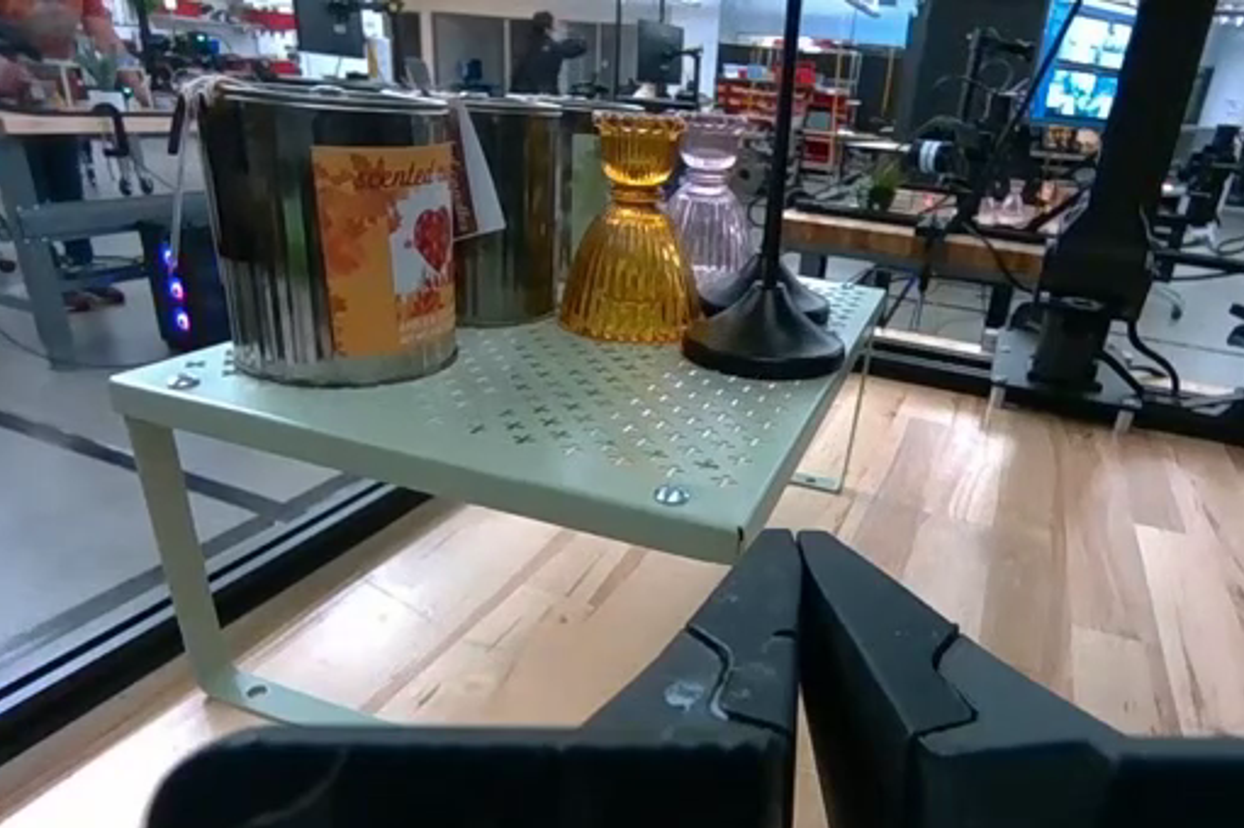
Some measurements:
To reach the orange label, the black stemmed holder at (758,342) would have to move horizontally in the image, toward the left.
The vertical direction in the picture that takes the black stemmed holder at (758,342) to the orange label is up.
